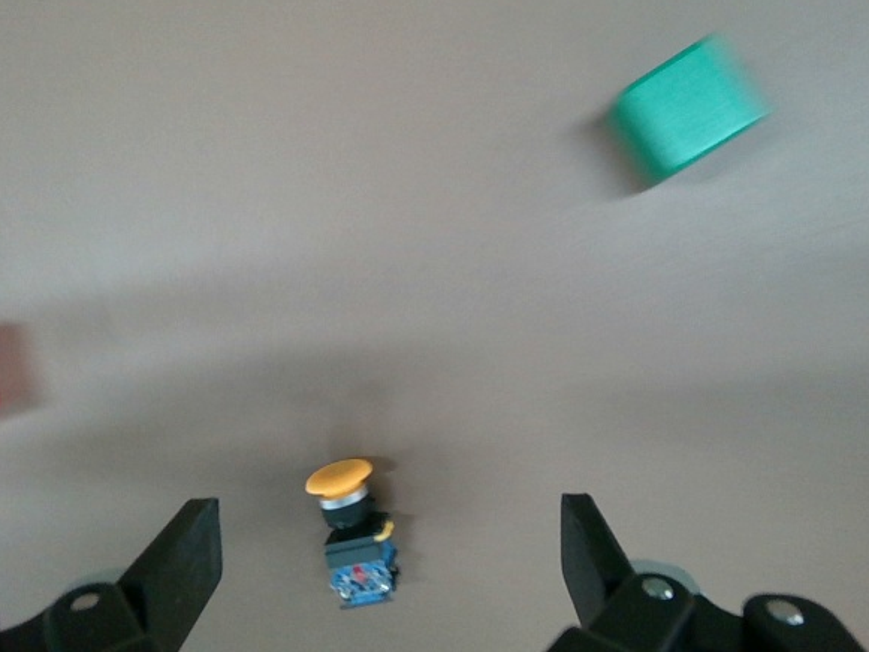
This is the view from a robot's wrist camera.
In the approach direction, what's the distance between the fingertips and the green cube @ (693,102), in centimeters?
13.0 cm
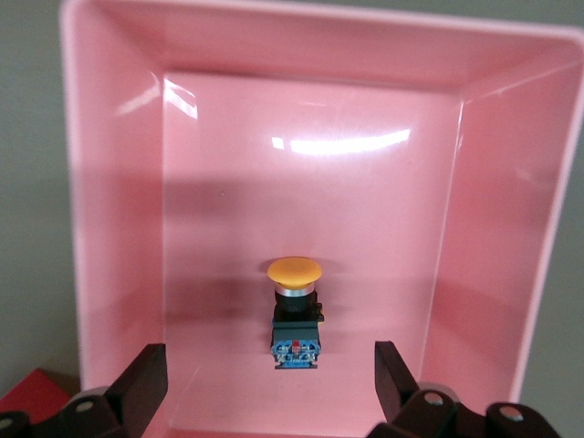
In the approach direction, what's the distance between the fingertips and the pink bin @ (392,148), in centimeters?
11.0 cm
